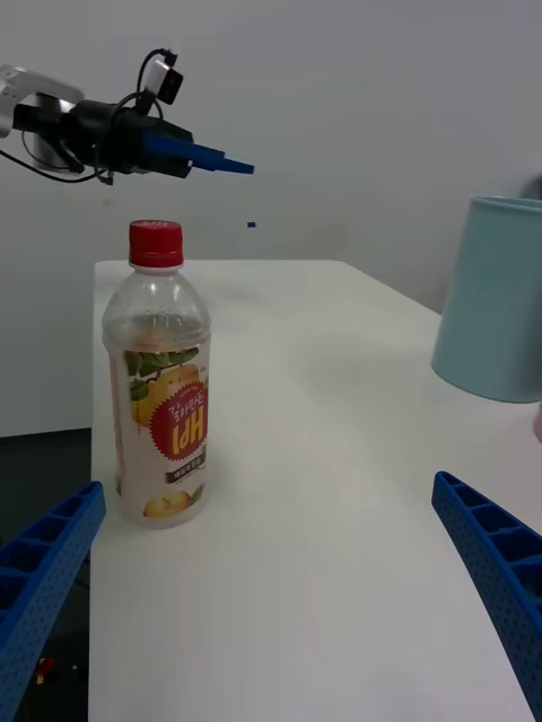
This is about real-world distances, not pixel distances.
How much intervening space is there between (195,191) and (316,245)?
1.612 ft

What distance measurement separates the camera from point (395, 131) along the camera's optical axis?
1562mm

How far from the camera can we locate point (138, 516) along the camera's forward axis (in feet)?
1.020

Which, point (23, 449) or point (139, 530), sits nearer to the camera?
point (139, 530)

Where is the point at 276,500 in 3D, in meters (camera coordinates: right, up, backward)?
(0.008, -0.108, -0.352)

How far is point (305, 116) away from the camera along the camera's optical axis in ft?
4.711

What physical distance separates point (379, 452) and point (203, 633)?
0.763 ft

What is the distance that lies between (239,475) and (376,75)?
155.4cm

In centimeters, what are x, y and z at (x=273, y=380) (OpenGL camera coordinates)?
(0.9, -1.9, -53.3)

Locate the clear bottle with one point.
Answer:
(160,384)

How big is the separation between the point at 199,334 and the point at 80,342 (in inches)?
56.15

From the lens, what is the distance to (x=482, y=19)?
1.487 meters

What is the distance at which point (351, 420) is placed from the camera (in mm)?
468

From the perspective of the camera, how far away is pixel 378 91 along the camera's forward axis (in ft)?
4.847

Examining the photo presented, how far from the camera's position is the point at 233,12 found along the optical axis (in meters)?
1.242

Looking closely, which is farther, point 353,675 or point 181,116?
point 181,116

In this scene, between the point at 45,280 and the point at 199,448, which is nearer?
the point at 199,448

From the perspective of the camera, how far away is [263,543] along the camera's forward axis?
0.312 m
